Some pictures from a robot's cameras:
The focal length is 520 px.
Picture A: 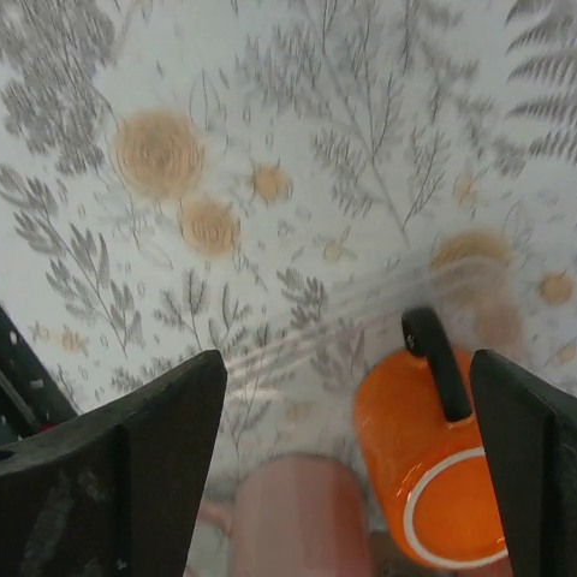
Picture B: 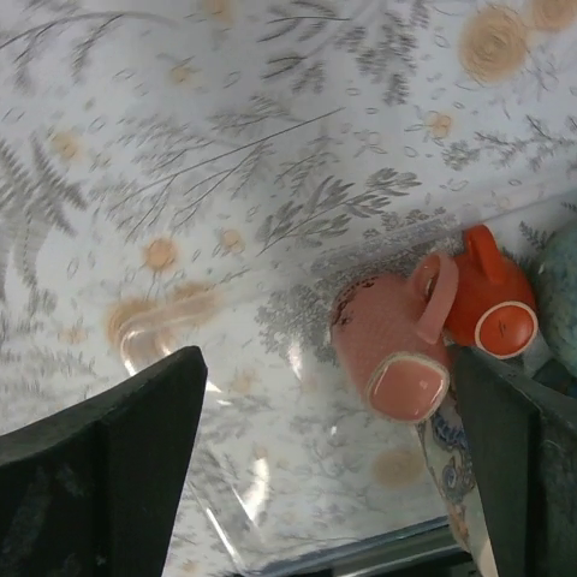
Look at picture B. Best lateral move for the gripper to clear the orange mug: left.
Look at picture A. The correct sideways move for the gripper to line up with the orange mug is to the right.
